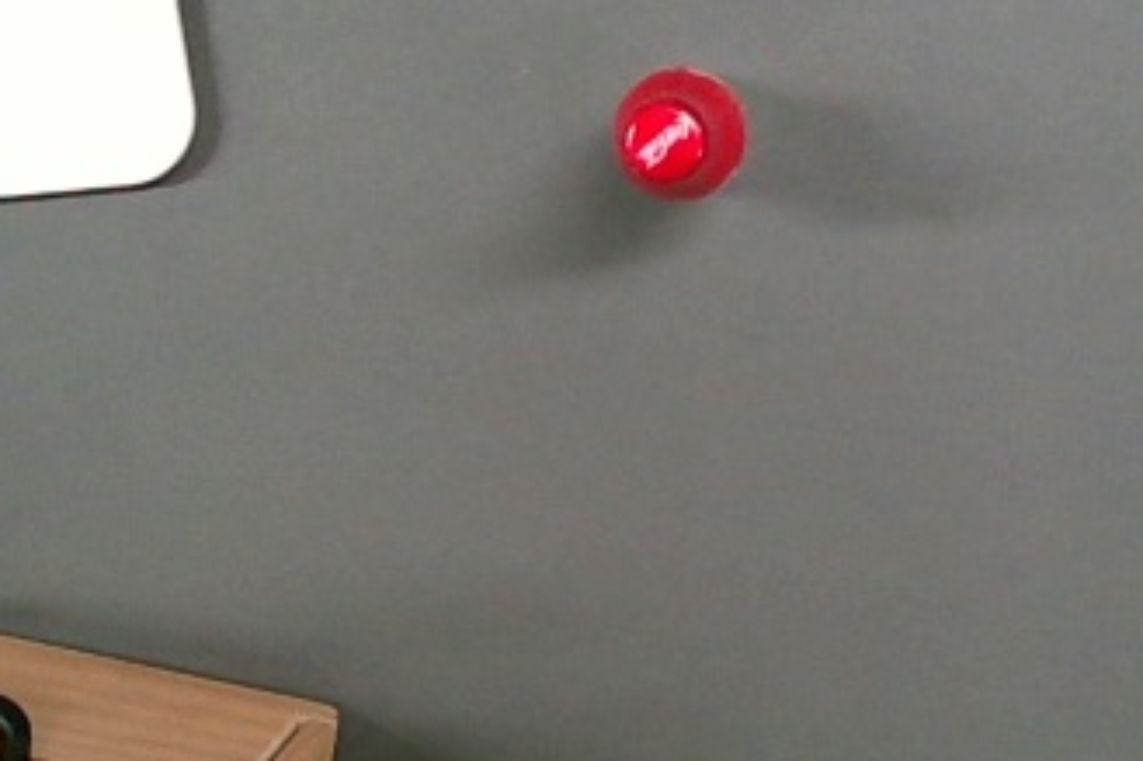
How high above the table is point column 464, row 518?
Approximately 0 cm
